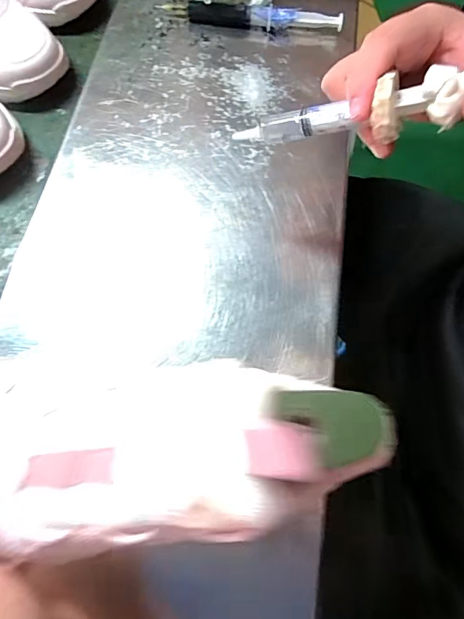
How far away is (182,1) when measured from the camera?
1.348 feet

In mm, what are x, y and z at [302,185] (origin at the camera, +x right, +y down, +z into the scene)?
(57, -103, 362)

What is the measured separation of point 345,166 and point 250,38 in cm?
17.6

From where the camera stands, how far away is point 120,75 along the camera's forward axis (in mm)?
384

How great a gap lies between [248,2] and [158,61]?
116 mm

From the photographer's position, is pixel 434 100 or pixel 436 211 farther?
pixel 436 211

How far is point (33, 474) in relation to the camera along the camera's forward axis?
18.9 centimetres

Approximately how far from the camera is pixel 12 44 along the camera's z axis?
36.7 centimetres

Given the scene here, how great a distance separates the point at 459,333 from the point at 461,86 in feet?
0.62

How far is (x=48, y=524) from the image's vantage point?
7.39 inches

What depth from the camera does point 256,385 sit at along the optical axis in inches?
8.17

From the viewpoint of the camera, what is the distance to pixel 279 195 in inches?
14.20

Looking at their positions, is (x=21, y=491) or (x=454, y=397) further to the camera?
(x=454, y=397)

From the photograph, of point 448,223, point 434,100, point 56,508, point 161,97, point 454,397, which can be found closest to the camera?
point 56,508

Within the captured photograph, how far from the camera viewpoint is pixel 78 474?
0.18 m

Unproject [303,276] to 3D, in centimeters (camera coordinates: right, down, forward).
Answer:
(5.3, -2.8, 34.1)

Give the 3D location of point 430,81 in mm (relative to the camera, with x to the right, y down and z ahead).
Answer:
(102, -117, 219)

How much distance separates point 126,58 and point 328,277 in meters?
0.27

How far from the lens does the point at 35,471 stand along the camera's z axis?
18.9cm

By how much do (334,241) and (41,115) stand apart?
29.2cm

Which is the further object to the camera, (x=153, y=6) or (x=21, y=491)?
(x=153, y=6)

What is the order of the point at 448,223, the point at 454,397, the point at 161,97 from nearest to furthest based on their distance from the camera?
the point at 454,397 → the point at 161,97 → the point at 448,223

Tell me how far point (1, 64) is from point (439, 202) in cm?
47.1
